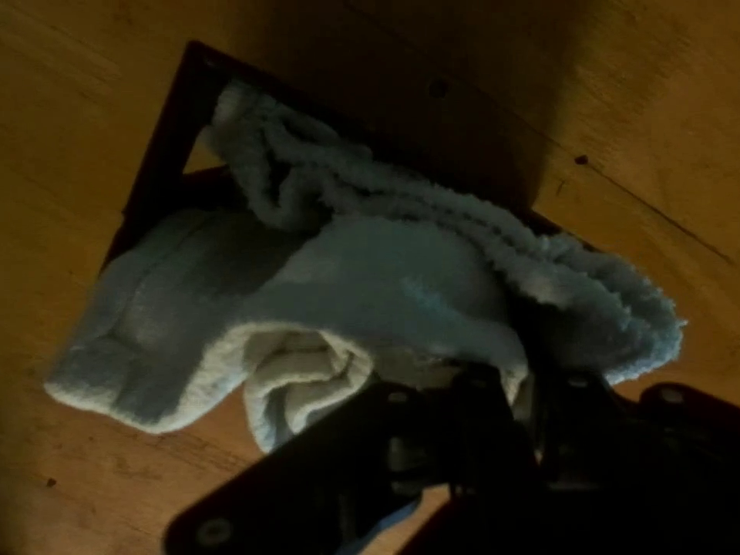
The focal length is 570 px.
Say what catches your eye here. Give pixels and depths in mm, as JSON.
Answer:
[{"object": "towel", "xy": [377, 269], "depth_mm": 144}]

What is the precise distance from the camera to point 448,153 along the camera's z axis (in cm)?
27.4

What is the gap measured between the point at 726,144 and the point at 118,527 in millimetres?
390

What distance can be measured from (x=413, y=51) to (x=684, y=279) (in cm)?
17.9

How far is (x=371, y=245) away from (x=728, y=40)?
0.718 feet

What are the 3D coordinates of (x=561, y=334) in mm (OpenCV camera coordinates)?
(50, 15, 146)

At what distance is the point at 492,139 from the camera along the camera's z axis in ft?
0.89

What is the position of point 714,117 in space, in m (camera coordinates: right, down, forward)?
(0.164, -0.076, 0.263)

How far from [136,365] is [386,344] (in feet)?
0.27

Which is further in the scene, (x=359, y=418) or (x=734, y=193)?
(x=734, y=193)

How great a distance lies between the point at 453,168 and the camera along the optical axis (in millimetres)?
276

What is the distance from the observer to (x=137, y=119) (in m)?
0.28

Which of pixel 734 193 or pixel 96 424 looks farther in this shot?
pixel 96 424

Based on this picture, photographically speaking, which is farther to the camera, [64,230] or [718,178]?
[64,230]

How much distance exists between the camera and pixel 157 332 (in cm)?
17.0

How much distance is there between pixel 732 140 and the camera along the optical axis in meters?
0.27

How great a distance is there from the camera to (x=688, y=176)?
271mm

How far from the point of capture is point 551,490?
0.285ft
